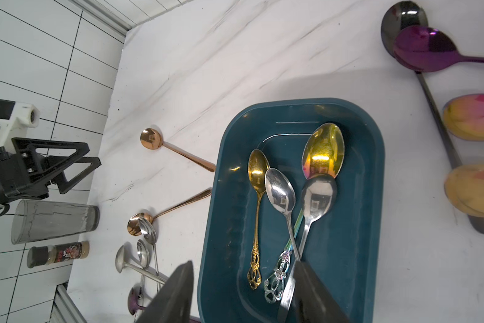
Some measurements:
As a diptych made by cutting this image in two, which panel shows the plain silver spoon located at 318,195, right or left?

Right.

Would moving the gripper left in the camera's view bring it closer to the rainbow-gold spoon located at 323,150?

No.

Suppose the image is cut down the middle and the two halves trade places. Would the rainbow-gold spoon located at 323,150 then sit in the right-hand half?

No.

